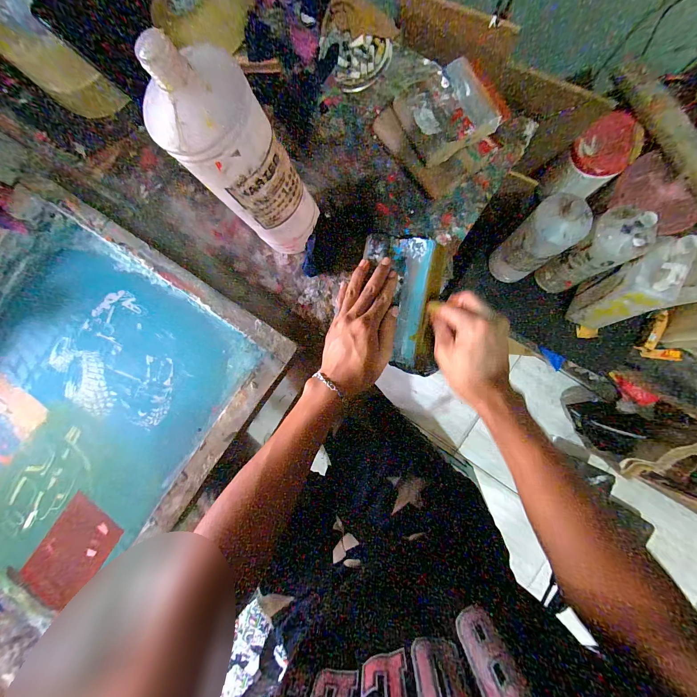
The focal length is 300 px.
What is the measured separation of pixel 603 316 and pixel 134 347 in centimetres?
79.8

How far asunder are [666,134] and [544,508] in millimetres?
604

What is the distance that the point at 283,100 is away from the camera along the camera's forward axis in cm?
42.4

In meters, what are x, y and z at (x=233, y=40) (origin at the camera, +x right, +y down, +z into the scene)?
(-0.151, -0.406, 0.400)

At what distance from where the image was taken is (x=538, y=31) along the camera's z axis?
54.2 cm

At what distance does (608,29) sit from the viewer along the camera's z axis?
506 millimetres

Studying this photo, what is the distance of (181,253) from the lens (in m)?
0.429

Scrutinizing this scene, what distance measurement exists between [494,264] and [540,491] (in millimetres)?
481

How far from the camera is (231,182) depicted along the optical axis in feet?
0.838

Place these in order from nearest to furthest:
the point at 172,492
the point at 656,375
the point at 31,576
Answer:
1. the point at 172,492
2. the point at 31,576
3. the point at 656,375

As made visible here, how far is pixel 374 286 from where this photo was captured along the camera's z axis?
0.362 metres

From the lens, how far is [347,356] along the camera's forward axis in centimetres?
33.8

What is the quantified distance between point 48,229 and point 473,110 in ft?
1.936

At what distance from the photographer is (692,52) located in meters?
0.476

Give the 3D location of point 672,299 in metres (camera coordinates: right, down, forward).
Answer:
(0.467, -0.071, 0.438)

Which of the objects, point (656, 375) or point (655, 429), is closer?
point (656, 375)

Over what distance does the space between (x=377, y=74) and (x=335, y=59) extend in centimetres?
6.2

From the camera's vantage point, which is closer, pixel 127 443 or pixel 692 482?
pixel 127 443

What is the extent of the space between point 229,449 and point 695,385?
2.891ft

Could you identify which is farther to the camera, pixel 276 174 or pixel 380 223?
pixel 380 223

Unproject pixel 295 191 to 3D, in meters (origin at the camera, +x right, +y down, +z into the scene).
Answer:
(-0.055, -0.165, 0.319)

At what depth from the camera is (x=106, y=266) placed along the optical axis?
0.445 m

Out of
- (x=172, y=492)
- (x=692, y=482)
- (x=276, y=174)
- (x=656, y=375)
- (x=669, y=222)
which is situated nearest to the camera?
(x=276, y=174)
